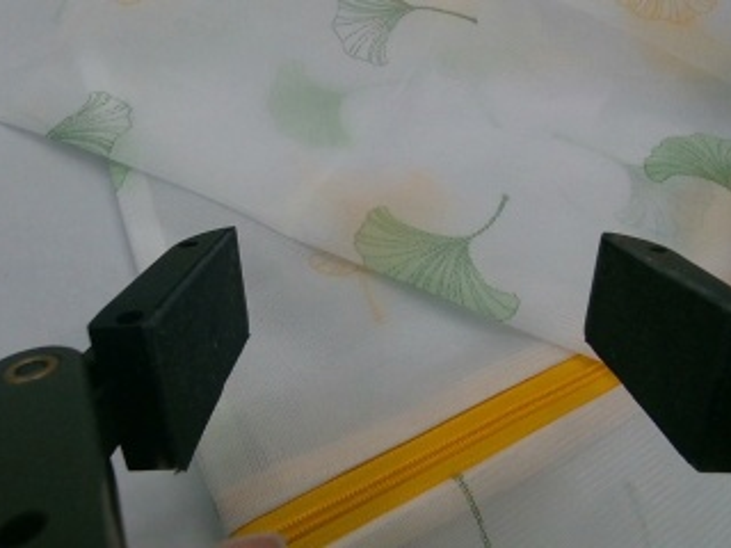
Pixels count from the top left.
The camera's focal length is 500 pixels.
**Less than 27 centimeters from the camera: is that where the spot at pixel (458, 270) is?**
yes

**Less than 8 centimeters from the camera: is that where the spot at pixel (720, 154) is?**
no

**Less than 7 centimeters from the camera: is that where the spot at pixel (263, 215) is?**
no

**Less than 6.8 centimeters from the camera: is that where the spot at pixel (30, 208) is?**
no

